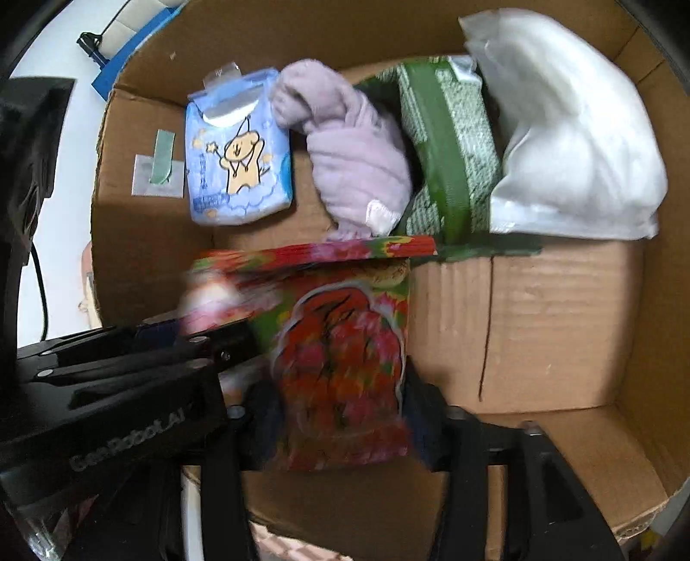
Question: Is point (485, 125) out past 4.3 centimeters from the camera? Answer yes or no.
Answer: yes

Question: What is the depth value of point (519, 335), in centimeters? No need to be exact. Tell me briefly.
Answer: In camera coordinates, point (519, 335) has a depth of 13 centimeters.

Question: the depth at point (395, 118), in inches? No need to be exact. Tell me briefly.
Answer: Along the camera's viewing axis, point (395, 118) is 4 inches out.

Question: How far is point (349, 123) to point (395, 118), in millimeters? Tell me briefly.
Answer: The direct distance between point (349, 123) and point (395, 118) works out to 24 millimeters.

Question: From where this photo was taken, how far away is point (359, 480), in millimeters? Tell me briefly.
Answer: Point (359, 480) lies at roughly 111 millimeters from the camera.

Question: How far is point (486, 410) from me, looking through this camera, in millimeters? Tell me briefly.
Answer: Measured from the camera, point (486, 410) is 147 millimeters away.

